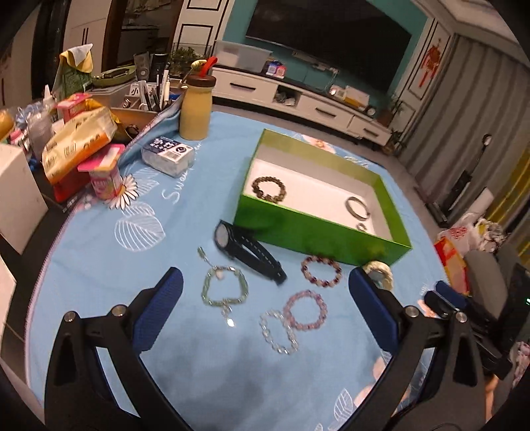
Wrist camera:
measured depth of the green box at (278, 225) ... 25.2 cm
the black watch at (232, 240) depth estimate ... 23.6 cm
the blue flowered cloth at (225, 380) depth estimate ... 14.6 cm
